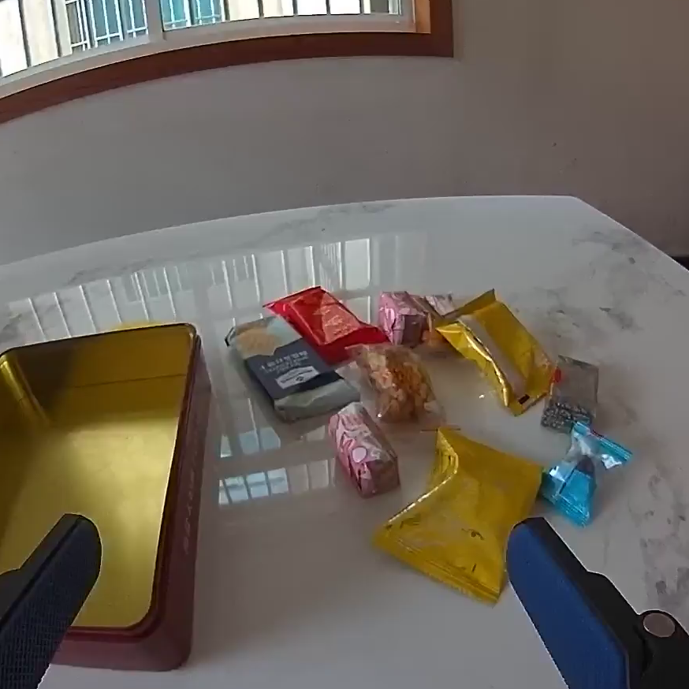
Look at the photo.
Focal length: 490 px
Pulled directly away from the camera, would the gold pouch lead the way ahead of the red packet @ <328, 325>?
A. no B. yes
A. no
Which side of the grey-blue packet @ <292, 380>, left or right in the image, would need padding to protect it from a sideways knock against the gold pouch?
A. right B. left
A. right
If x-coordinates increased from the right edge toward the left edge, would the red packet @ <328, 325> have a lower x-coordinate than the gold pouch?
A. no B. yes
A. no
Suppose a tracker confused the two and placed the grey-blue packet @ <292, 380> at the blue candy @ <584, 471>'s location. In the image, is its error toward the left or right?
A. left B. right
B. right
